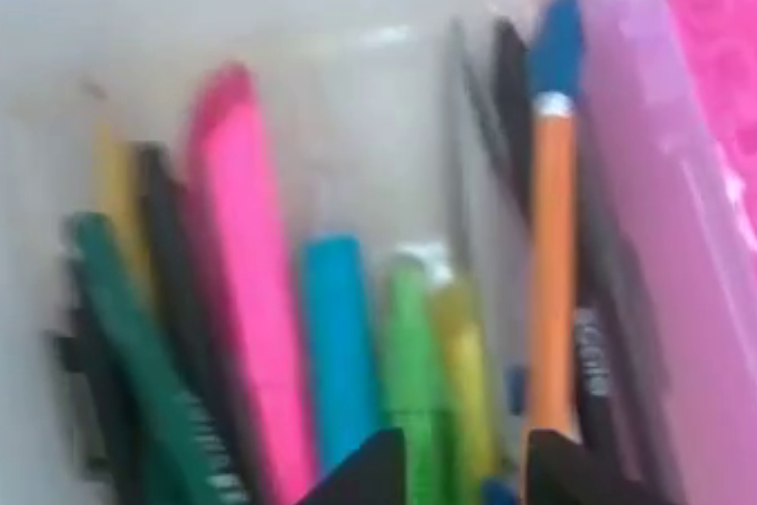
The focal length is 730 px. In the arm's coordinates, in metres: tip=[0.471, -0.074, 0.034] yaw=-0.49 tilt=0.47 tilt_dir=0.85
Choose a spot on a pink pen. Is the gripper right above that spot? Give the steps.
Pink pen: pixel (233, 213)
Where the gripper would land: (440, 448)
Error right in the picture ≈ -0.039 m
Error up in the picture ≈ 0.043 m
Picture right, in the arm's axes = (cos(yaw), sin(yaw)) = (cos(-0.49), sin(-0.49)) = (0.882, -0.471)
Picture up, in the arm's axes = (-sin(yaw), cos(yaw)) = (0.471, 0.882)
Move = error right * picture right + error up * picture up = -0.039 * (0.882, -0.471) + 0.043 * (0.471, 0.882) = (-0.014, 0.056) m
Goal = tip + move = (0.471, -0.074) + (-0.014, 0.056) = (0.457, -0.018) m
Distance to move = sqrt((-0.014)^2 + 0.056^2) = 0.058 m
Lined up (within 0.02 m)? 0.058 >= 0.02, so no
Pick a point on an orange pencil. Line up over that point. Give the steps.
Orange pencil: pixel (557, 56)
Where the gripper would land: (440, 448)
Error right in the picture ≈ 0.023 m
Error up in the picture ≈ 0.077 m
Picture right, in the arm's axes = (cos(yaw), sin(yaw)) = (cos(-0.49), sin(-0.49)) = (0.882, -0.471)
Picture up, in the arm's axes = (-sin(yaw), cos(yaw)) = (0.471, 0.882)
Move = error right * picture right + error up * picture up = 0.023 * (0.882, -0.471) + 0.077 * (0.471, 0.882) = (0.057, 0.057) m
Goal = tip + move = (0.471, -0.074) + (0.057, 0.057) = (0.528, -0.017) m
Distance to move = sqrt(0.057^2 + 0.057^2) = 0.081 m
Already lined up (within 0.02 m)? 0.081 >= 0.02, so no
